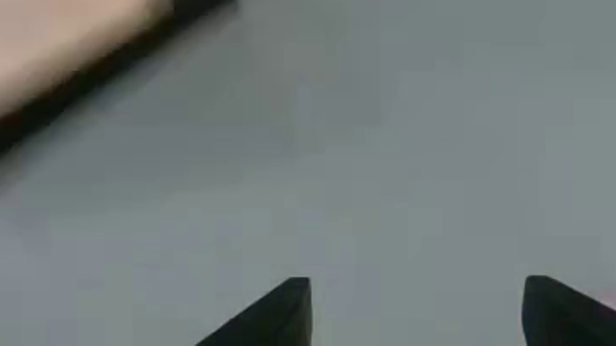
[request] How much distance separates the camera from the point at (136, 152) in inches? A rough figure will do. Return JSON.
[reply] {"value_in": 10}
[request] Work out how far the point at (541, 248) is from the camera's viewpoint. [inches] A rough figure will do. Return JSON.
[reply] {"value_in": 8}
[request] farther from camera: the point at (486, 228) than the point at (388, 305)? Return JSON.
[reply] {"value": false}
